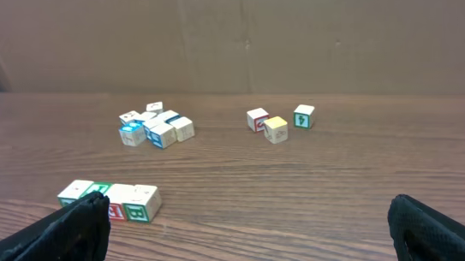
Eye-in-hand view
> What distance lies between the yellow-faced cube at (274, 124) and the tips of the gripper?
~0.361 metres
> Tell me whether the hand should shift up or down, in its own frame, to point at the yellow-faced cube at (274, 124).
down
